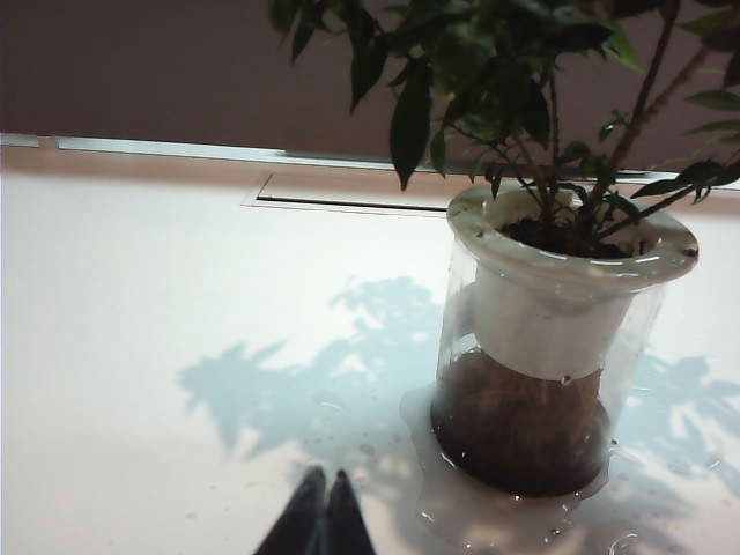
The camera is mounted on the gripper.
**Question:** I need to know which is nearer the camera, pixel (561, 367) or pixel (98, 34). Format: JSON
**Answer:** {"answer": "pixel (561, 367)"}

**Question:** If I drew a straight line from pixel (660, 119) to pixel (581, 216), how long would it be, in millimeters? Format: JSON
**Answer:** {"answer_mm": 531}

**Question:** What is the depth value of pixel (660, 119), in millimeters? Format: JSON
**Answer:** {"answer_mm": 665}

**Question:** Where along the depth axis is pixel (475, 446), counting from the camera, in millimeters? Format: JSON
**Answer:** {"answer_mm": 282}

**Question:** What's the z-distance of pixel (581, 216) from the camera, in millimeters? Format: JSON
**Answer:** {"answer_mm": 238}

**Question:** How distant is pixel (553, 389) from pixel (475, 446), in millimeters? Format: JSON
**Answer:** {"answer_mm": 55}

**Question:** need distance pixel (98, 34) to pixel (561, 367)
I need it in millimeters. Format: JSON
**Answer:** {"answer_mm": 667}

